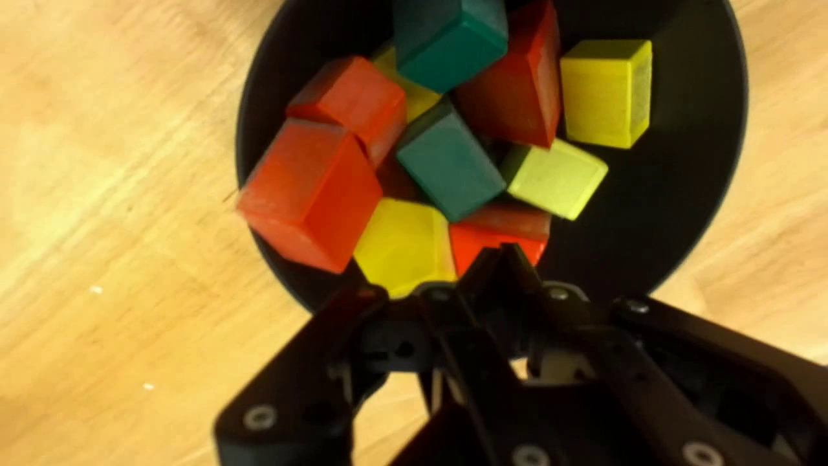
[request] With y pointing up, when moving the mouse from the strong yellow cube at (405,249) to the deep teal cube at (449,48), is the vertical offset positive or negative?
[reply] Positive
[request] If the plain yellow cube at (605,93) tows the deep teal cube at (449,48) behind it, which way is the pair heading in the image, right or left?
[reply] Right
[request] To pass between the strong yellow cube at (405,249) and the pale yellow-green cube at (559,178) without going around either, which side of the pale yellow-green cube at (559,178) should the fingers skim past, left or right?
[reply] Left
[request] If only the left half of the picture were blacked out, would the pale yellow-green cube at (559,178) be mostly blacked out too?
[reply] No
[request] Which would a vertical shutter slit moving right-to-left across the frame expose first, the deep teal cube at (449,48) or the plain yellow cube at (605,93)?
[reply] The plain yellow cube
